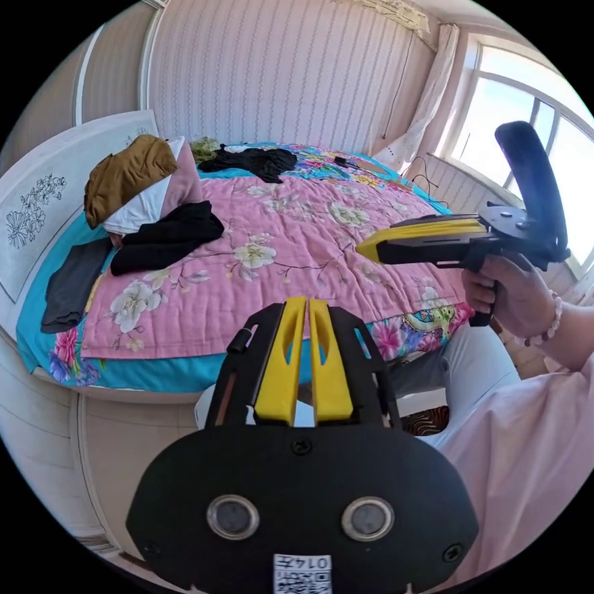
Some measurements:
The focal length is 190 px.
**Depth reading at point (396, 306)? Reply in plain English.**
44.5 cm from the camera.

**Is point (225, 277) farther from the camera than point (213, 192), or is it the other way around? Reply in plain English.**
Point (213, 192).

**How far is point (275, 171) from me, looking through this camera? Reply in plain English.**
Its depth is about 93.0 cm.

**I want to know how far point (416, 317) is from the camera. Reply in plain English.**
Point (416, 317) sits about 44.6 cm away.

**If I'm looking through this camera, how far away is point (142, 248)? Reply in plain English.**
40.1 cm or so.

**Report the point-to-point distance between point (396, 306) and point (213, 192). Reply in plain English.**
About 82.0 cm apart.

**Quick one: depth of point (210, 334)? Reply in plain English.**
35.4 cm or so.

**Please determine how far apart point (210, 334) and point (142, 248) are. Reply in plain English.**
Best guess: 31.8 cm.

